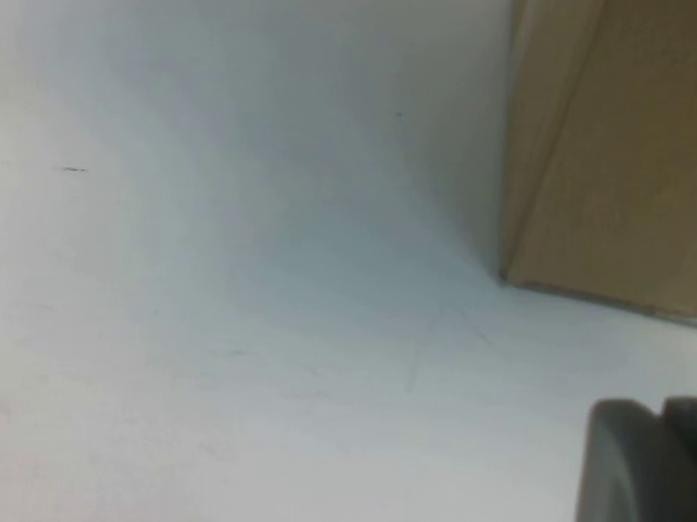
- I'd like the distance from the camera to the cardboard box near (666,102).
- Looks like 29.8 centimeters.
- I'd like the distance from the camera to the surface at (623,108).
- Looks like 30.1 centimeters.
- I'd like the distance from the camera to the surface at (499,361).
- Looks like 30.9 centimeters.
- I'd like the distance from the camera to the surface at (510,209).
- Looks like 35.1 centimeters.
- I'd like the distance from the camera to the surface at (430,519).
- Looks like 25.7 centimeters.
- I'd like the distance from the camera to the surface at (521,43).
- Looks like 42.8 centimeters.
